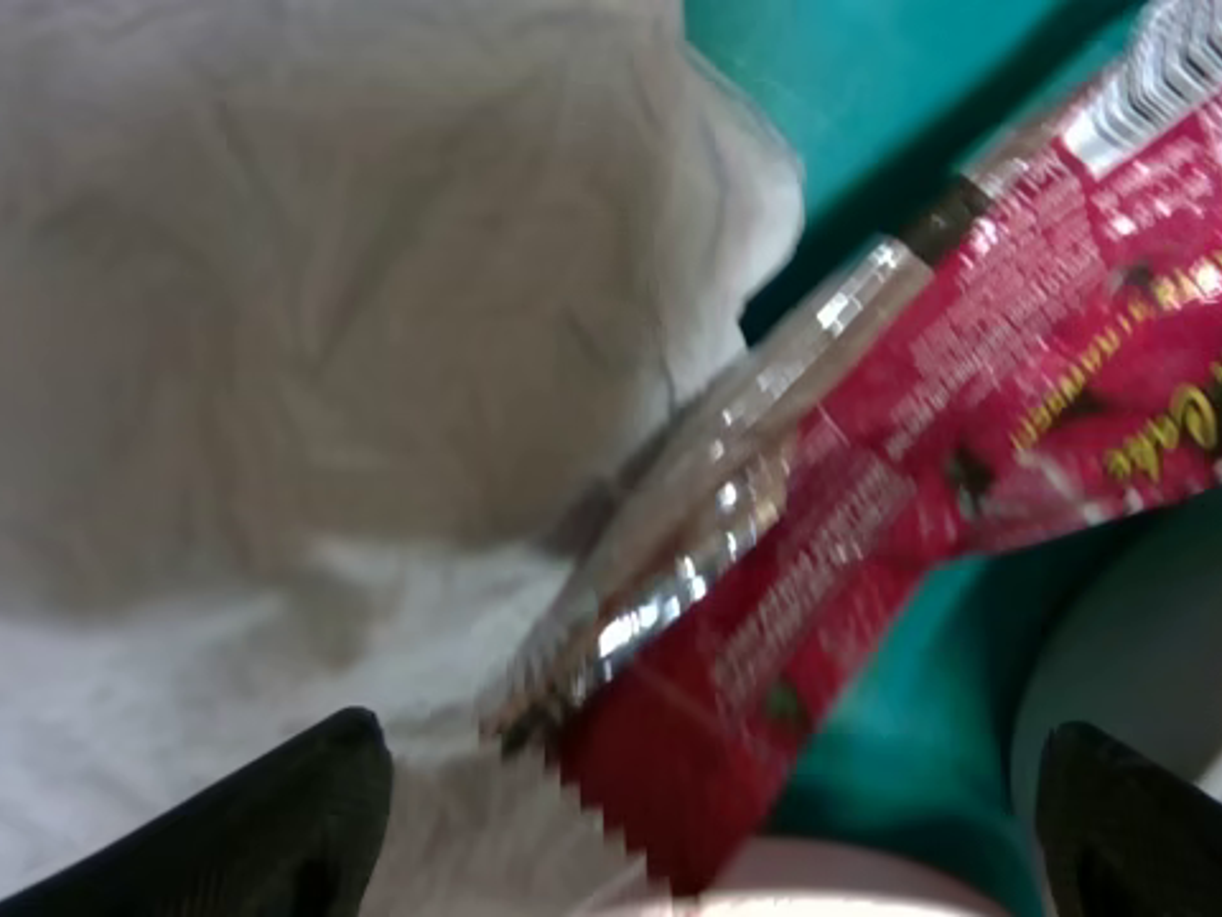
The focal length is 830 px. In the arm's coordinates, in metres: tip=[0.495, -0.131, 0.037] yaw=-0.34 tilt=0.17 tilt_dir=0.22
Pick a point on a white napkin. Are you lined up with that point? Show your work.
White napkin: pixel (339, 250)
Where the gripper would land: (680, 597)
Error right in the image ≈ -0.042 m
Error up in the image ≈ 0.054 m
Image right, in the arm's axes = (cos(yaw), sin(yaw)) = (cos(-0.34), sin(-0.34)) = (0.943, -0.333)
Image up, in the arm's axes = (-sin(yaw), cos(yaw)) = (0.333, 0.943)
Move = error right · image right + error up · image up = -0.042 · (0.943, -0.333) + 0.054 · (0.333, 0.943) = (-0.022, 0.065) m
Target = tip + move = (0.495, -0.131) + (-0.022, 0.065) = (0.473, -0.066) m
Length of the move = √((-0.022)² + 0.065²) = 0.069 m
Lined up (within 0.02 m)? 0.069 ≥ 0.02, so no
